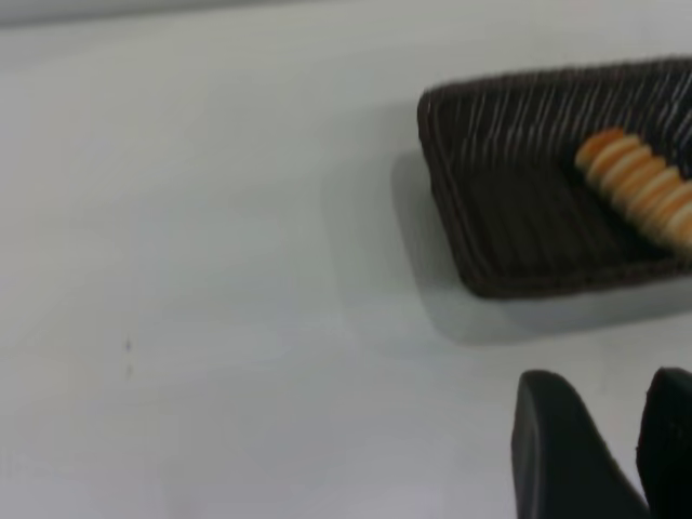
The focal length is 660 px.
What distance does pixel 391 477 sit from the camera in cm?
48.6

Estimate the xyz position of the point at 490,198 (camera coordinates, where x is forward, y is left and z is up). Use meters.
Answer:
(0.595, -0.123, 0.062)

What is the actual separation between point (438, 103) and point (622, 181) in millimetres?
170

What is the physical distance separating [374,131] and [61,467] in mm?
384

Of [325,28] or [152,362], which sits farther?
[325,28]

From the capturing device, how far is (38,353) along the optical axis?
0.507 m

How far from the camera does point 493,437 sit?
1.654ft

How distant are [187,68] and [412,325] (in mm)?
331

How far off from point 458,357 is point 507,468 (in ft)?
0.297

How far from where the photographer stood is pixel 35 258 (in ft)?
1.777

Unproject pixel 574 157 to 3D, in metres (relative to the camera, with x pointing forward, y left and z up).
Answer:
(0.610, -0.202, 0.101)

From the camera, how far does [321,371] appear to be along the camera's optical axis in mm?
518

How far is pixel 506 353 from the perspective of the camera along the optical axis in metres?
0.535

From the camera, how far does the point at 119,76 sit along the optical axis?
0.629 meters

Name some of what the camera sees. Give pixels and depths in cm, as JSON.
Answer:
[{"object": "basket", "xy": [508, 216], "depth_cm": 58.7}, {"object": "bread", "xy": [638, 184], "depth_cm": 55.1}]

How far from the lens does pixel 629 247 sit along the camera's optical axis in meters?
0.582
